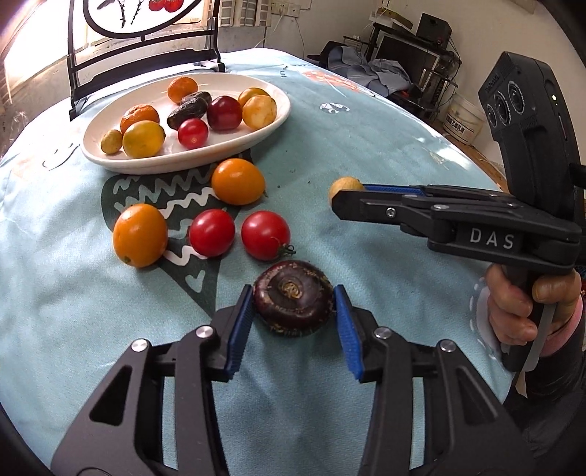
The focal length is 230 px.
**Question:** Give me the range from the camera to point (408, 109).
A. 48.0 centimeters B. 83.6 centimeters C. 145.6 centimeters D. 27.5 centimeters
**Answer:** B. 83.6 centimeters

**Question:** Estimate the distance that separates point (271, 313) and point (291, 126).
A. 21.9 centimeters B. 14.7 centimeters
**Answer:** A. 21.9 centimeters

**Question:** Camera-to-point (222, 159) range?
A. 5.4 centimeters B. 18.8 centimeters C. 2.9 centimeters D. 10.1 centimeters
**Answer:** B. 18.8 centimeters

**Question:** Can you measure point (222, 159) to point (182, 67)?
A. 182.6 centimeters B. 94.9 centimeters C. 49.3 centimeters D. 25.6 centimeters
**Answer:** C. 49.3 centimeters

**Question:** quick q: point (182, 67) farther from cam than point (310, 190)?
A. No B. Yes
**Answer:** B. Yes

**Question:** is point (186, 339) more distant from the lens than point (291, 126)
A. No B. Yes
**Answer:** A. No

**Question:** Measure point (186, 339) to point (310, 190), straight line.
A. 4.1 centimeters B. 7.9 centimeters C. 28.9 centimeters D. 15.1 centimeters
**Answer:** D. 15.1 centimeters

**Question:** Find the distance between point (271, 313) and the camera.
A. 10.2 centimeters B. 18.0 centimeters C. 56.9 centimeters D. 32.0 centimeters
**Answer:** A. 10.2 centimeters

